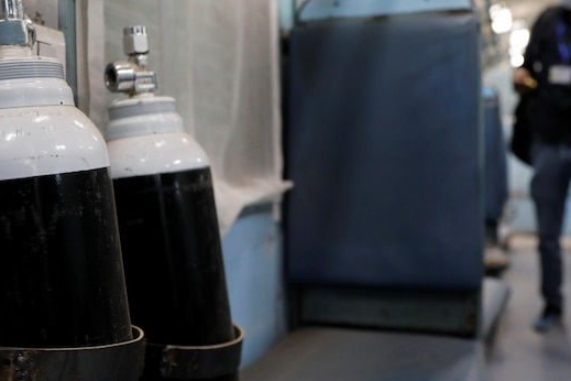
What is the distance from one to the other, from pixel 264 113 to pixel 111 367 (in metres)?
0.87

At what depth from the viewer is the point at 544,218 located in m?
2.08

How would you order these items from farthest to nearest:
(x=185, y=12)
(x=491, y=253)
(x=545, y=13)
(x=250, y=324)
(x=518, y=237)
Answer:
(x=518, y=237), (x=491, y=253), (x=545, y=13), (x=250, y=324), (x=185, y=12)

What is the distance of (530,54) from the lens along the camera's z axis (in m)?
2.08

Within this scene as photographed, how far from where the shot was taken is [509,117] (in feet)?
23.1

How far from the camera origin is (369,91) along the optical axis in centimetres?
134

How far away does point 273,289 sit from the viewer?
1.38 m

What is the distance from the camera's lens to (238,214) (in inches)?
43.8

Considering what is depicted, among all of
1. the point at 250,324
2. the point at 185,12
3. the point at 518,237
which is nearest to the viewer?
the point at 185,12

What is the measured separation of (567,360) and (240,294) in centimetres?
128

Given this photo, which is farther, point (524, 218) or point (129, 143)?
point (524, 218)

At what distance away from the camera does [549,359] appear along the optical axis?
1877 mm

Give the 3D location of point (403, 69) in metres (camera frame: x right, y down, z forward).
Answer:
(0.28, -0.29, 1.32)

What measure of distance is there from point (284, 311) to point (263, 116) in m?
0.50

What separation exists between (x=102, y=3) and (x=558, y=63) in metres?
1.75

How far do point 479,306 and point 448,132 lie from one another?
43cm

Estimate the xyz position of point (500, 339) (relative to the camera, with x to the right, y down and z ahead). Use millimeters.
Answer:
(815, 565, 2110)

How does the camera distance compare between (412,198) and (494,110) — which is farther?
(494,110)

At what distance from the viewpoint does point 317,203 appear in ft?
4.55

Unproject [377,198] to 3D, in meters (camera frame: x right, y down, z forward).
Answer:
(0.22, 0.02, 1.35)

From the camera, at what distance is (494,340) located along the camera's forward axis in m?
2.10

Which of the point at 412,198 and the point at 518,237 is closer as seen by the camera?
the point at 412,198

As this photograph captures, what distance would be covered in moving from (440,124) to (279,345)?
0.63 metres
